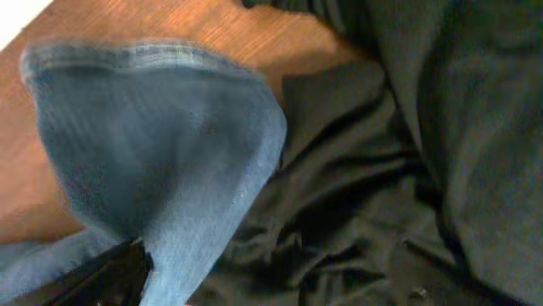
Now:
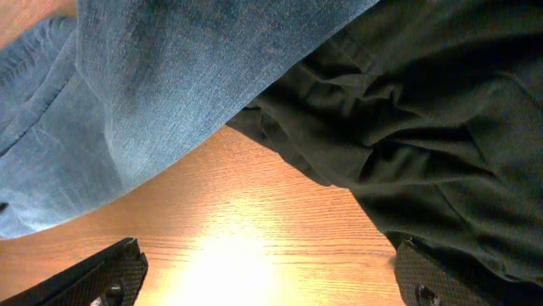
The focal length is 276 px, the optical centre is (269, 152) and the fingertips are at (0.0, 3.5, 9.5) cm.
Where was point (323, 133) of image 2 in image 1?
[256, 287]
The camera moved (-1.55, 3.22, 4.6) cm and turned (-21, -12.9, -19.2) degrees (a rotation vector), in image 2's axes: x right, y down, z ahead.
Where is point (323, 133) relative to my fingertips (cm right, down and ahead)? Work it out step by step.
Match in image 1: (256, 287)
Lens distortion: small
Corrected for the turn = (256, 287) rotated by (21, 12.9, 19.2) degrees = (293, 177)
Parallax in y = 177 - 133 = 44 px
Pixels from centre = 177 - 152 = 25 px
Depth = (focal length · move down - pixels from centre · move ahead) / parallax = (276 · 3.22 - 25 · 4.6) / 44 = (888.72 - 115) / 44 = 773.72 / 44 = 17.6 cm
Right of the camera = (x - centre x) · depth / focal length = (323 - 269) · 17.6 / 276 = 3.4 cm
Down from the camera = (y - centre y) · depth / focal length = (133 - 152) · 17.6 / 276 = -1.2 cm
From the fingertips = (right, down, depth) - fingertips = (3.4, -1.2, 17.6) - (0.0, 3.5, 9.5) = (3.4, -4.7, 8.1) cm
Would the fingertips close on that exact spot? no
